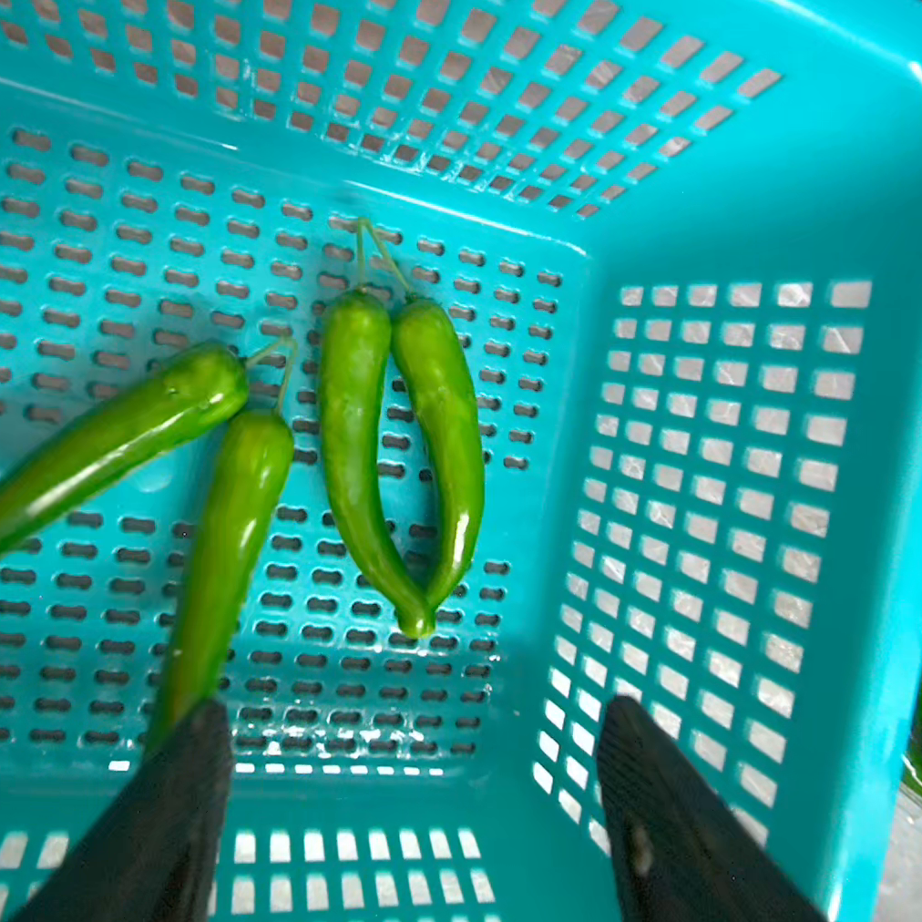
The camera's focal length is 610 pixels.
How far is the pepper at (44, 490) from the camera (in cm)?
15.7
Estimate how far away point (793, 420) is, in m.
0.155
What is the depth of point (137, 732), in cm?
19.4
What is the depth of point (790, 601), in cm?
15.3
